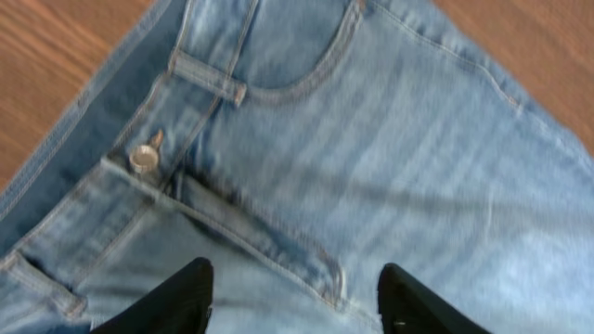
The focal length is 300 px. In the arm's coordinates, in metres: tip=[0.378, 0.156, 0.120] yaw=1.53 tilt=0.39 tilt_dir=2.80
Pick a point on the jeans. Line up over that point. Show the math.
Jeans: pixel (357, 152)
Where the gripper would land: (275, 200)
Offset right in the picture ~ 0.060 m
Offset up in the picture ~ 0.035 m
Picture right, in the arm's axes = (cos(yaw), sin(yaw)) = (cos(1.53), sin(1.53)) = (0.041, 0.999)
Picture up, in the arm's axes = (-sin(yaw), cos(yaw)) = (-0.999, 0.041)
Move = offset right * picture right + offset up * picture up = 0.060 * (0.041, 0.999) + 0.035 * (-0.999, 0.041) = (-0.033, 0.061) m
Goal = tip + move = (0.378, 0.156) + (-0.033, 0.061) = (0.345, 0.217) m
Distance to move = sqrt((-0.033)**2 + 0.061**2) = 0.069 m
Already lined up (within 0.02 m)? 0.069 >= 0.02, so no
